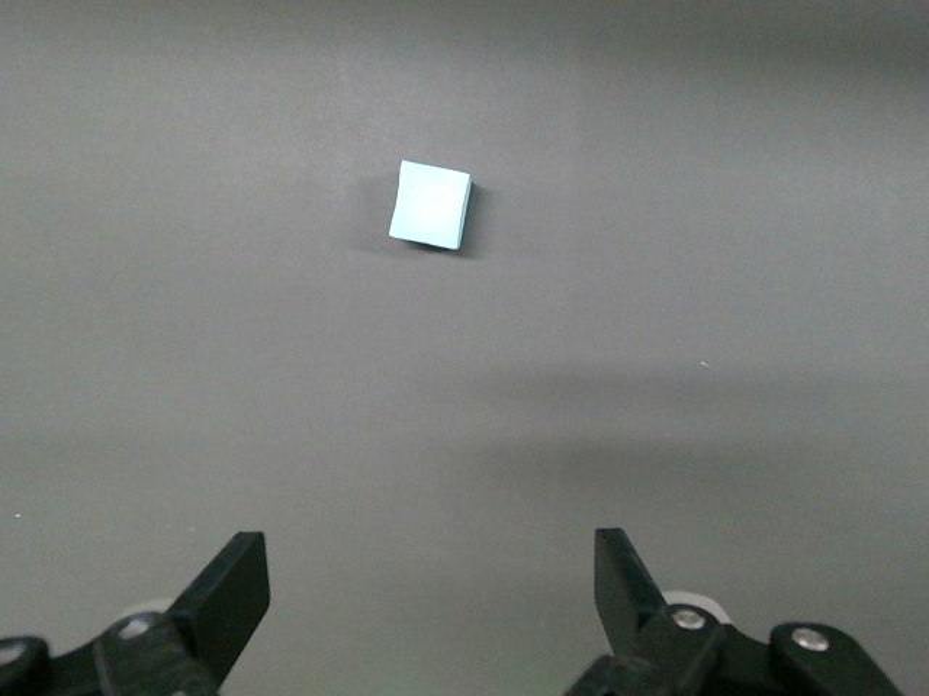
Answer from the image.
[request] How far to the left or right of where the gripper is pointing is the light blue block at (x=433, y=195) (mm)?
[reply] left 20 mm
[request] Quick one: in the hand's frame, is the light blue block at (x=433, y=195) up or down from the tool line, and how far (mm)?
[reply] up 166 mm
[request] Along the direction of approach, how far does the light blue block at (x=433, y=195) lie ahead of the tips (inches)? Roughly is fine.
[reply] about 12 in
